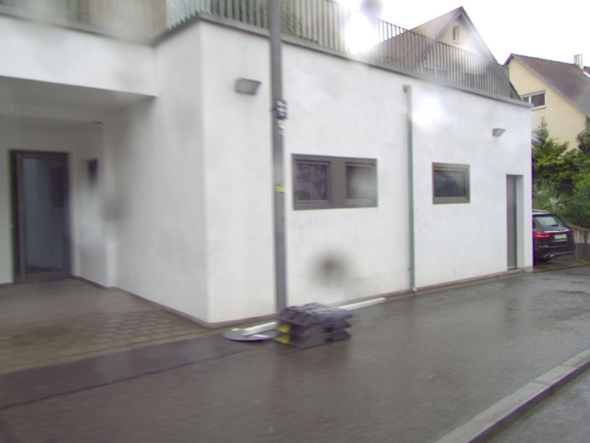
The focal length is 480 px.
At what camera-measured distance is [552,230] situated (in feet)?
42.9

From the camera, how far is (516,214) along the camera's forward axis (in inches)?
473

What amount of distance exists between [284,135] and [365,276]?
100 inches

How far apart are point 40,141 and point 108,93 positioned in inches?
94.3

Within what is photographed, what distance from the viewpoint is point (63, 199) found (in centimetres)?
792

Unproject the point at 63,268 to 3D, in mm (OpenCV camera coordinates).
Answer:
(-4002, 792, 7901)

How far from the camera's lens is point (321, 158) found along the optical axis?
22.4ft

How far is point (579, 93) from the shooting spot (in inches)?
1315

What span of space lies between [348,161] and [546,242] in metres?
7.92

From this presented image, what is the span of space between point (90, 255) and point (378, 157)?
4909mm

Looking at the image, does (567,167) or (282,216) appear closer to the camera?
(282,216)

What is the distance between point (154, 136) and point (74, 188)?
260 cm

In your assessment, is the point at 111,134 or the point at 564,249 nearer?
the point at 111,134

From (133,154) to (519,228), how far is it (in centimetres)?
928

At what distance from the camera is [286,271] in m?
5.39

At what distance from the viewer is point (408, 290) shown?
8413mm

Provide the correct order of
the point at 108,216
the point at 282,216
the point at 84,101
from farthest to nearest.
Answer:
1. the point at 108,216
2. the point at 84,101
3. the point at 282,216

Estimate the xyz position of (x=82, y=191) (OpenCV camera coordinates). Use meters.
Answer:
(-3.61, -0.49, 7.76)

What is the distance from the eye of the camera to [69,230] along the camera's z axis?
8017 mm

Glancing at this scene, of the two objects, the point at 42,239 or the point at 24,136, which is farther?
the point at 42,239

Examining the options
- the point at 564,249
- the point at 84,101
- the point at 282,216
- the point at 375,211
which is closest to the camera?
the point at 282,216

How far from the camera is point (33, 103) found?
20.0 feet

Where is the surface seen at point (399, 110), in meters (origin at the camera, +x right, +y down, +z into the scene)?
(1.69, -1.76, 8.18)
